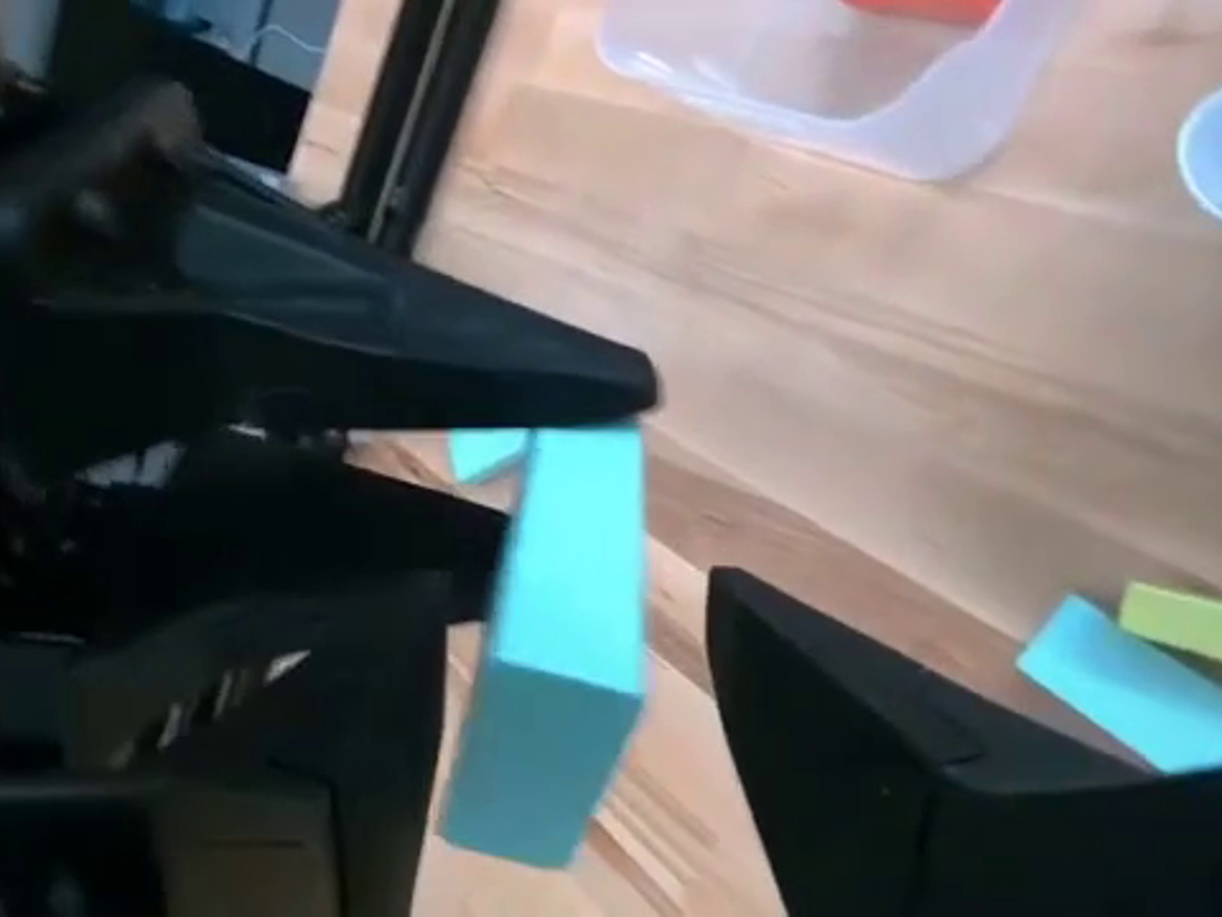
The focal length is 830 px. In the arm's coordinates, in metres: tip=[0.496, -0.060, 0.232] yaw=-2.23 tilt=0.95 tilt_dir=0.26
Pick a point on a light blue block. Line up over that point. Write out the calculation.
Light blue block: pixel (1146, 699)
Going straight down, the gripper lands at: (1069, 598)
Offset right in the image ≈ 0.016 m
Offset up in the image ≈ -0.029 m
Image right, in the arm's axes = (cos(yaw), sin(yaw)) = (cos(-2.23), sin(-2.23)) = (-0.612, -0.790)
Image up, in the arm's axes = (-sin(yaw), cos(yaw)) = (0.790, -0.612)
Move = offset right × image right + offset up × image up = 0.016 × (-0.612, -0.790) + (-0.029) × (0.790, -0.612) = (-0.033, 0.005) m
New position = tip + move = (0.496, -0.060) + (-0.033, 0.005) = (0.463, -0.055) m
Distance to move = √((-0.033)² + 0.005²) = 0.033 m
Lined up already (within 0.02 m)? 0.033 ≥ 0.02, so no
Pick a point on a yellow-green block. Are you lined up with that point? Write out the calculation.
Yellow-green block: pixel (1215, 627)
Going straight down, the gripper lands at: (1069, 598)
Offset right in the image ≈ 0.036 m
Offset up in the image ≈ -0.007 m
Image right, in the arm's axes = (cos(yaw), sin(yaw)) = (cos(-2.23), sin(-2.23)) = (-0.612, -0.790)
Image up, in the arm's axes = (-sin(yaw), cos(yaw)) = (0.790, -0.612)
Move = offset right × image right + offset up × image up = 0.036 × (-0.612, -0.790) + (-0.007) × (0.790, -0.612) = (-0.028, -0.024) m
New position = tip + move = (0.496, -0.060) + (-0.028, -0.024) = (0.468, -0.084) m
Distance to move = √((-0.028)² + (-0.024)²) = 0.037 m
Lined up (within 0.02 m)? 0.037 ≥ 0.02, so no
